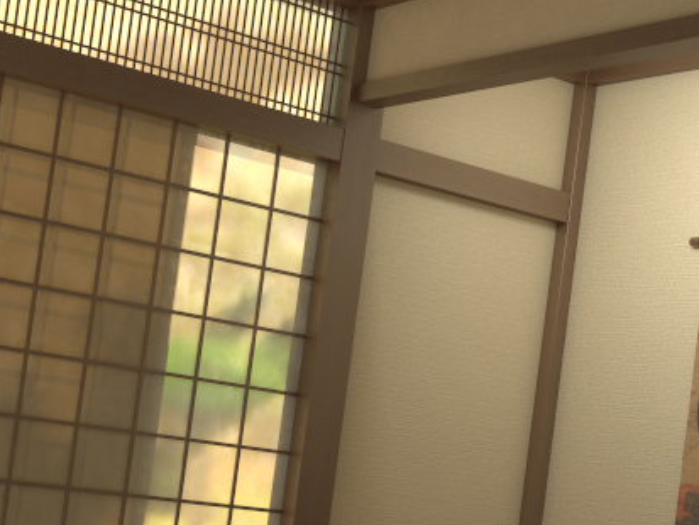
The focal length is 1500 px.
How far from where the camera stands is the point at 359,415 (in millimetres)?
6540

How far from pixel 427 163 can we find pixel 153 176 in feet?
4.43

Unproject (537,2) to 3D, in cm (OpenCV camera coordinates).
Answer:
(69, -96, 576)

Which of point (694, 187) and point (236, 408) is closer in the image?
point (236, 408)

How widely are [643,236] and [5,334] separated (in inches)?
118

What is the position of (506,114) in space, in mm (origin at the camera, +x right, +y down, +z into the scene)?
(718, -676, 7108)

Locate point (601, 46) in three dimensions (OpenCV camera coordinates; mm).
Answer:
(866, -741, 5393)

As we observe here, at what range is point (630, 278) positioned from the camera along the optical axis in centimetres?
696

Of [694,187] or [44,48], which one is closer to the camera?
[44,48]

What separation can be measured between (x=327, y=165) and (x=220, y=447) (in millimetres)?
1303

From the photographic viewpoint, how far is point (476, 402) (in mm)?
6958

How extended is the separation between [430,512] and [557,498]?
0.66 meters

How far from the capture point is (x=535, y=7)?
576cm

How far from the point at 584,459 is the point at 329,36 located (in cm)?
225

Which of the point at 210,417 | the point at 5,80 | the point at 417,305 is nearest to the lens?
the point at 5,80

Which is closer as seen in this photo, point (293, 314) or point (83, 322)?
point (83, 322)

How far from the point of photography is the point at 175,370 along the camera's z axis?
19.7 ft

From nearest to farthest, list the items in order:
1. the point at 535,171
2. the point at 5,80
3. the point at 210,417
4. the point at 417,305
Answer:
the point at 5,80 < the point at 210,417 < the point at 417,305 < the point at 535,171

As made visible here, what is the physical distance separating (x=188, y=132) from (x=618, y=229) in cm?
217

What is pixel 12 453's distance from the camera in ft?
18.2

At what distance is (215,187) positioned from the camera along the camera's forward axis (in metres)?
6.14

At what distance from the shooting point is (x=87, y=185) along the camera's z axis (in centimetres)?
578

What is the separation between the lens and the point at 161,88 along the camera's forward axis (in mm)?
5896
